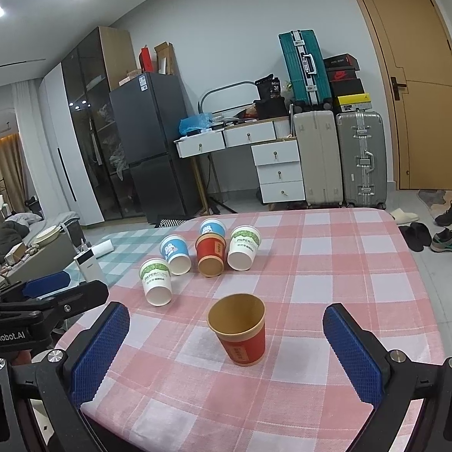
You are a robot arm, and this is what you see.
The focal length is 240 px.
**Next: overall length of the white-green cup seen at (x=246, y=239). Answer in a sentence.**
The longest measurement of the white-green cup seen at (x=246, y=239) is around 112 mm.

**What's farther from the viewpoint: the white-green cup seen at (x=246, y=239) or the red paper cup seen at (x=237, y=317)? Answer in a sentence.**
Of the white-green cup seen at (x=246, y=239) and the red paper cup seen at (x=237, y=317), the one farther from the camera is the white-green cup.

**Any idea how wide the white-green cup seen at (x=246, y=239) is? Answer in a sentence.**
The physical width of the white-green cup seen at (x=246, y=239) comes out to 64 mm.

